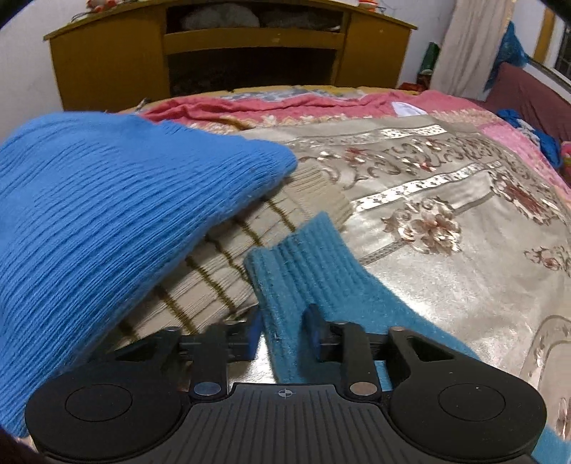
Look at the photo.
Taking depth into account, what's the distance between the folded blue ribbed sweater at (107, 214) and the floral bedspread at (446, 286) (cm)? Spell it out. -> Twenty-three centimetres
What's the depth of the teal sweater at (303, 257) in this frame (cm)? Spell it out. -> Fifteen centimetres
The teal sweater at (303, 257) to the beige striped garment at (221, 264), how far (cm)? Spell it out. -> Five centimetres
The beige striped garment at (221, 264) — depth (cm)? Spell it out. -> Fifteen centimetres
Let me know the depth of the folded blue ribbed sweater at (107, 214). [cm] Spell it out. -> Nine centimetres
What's the distance to the floral bedspread at (446, 286) from the camera position (cm)? Spell it out. -> Nineteen centimetres
